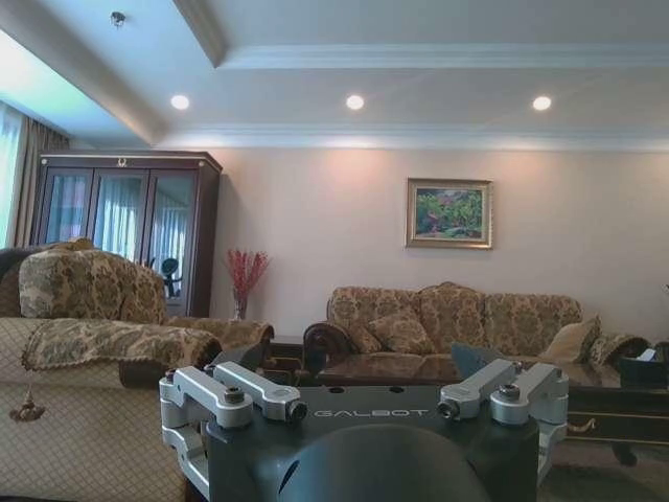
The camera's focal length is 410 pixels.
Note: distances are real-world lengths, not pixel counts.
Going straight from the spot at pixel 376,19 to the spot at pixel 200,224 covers 2.02 meters.
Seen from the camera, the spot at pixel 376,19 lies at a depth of 2.53 meters.
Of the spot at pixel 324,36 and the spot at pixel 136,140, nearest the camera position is the spot at pixel 324,36.
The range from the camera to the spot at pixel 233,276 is 3.48 meters.
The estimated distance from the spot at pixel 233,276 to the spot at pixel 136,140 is 1.61 meters.
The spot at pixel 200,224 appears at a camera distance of 3.40 meters.
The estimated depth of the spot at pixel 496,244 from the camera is 3.56 meters.
